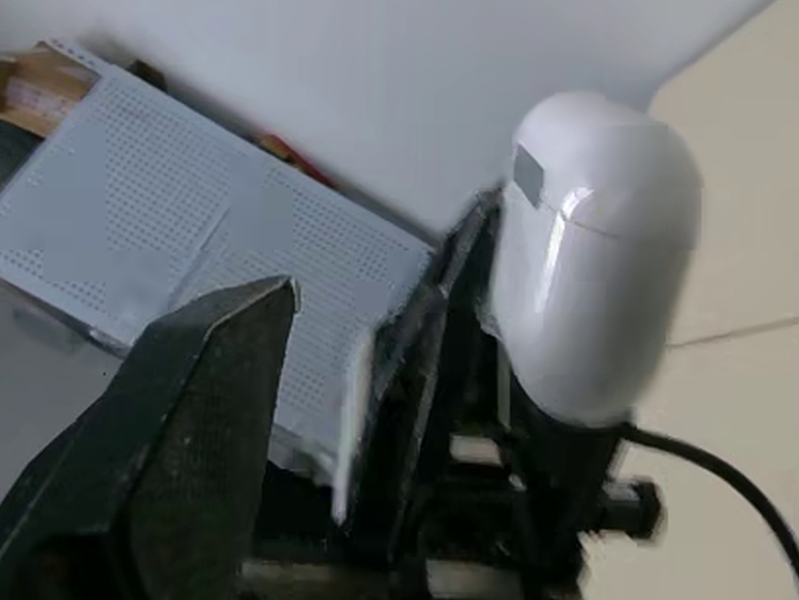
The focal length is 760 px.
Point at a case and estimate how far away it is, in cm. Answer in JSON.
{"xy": [596, 247], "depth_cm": 9.6}
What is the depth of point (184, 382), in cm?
7.0
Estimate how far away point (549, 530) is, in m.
0.149
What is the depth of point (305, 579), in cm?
14.5
